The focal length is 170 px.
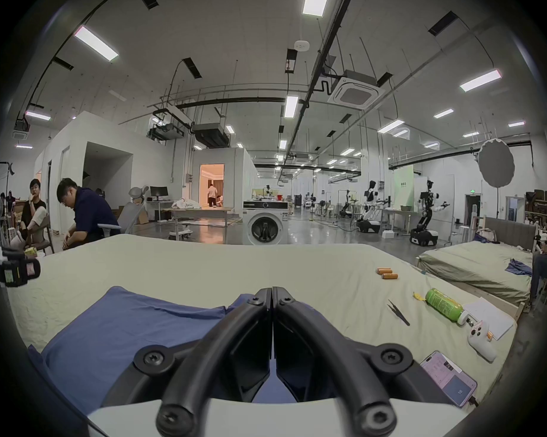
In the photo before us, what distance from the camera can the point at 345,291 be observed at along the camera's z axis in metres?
0.51

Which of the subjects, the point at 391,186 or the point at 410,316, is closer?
the point at 410,316

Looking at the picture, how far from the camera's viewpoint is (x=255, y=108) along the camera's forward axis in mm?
6844

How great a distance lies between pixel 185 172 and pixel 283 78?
530.0 centimetres

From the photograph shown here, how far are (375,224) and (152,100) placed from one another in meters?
9.72

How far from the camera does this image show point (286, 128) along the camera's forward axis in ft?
27.83

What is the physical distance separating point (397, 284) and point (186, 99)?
8.10 metres

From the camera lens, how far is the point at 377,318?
34.4 cm

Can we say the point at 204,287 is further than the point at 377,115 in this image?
No

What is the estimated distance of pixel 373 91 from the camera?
2.46m

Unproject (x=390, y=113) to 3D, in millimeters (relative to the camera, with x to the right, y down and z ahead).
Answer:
(5340, -4831, 5505)

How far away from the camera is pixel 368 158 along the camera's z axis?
6089 mm

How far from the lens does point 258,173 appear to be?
8.48 m

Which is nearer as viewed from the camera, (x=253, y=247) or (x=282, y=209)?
(x=253, y=247)

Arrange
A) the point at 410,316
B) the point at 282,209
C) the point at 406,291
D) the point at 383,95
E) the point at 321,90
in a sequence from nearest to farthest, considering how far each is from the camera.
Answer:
the point at 410,316, the point at 406,291, the point at 282,209, the point at 321,90, the point at 383,95

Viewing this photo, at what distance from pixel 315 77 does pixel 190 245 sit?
393.9 centimetres

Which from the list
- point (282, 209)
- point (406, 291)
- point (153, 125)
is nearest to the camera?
point (406, 291)

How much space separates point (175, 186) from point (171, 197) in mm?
492

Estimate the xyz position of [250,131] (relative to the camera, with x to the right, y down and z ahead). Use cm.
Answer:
(-125.4, -478.2, 844.4)

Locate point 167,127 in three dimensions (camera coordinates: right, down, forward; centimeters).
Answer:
(-391.7, -331.8, 479.3)

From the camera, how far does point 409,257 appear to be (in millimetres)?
2256

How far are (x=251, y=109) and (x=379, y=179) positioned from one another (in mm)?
6652

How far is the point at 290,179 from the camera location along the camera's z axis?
8.17 meters
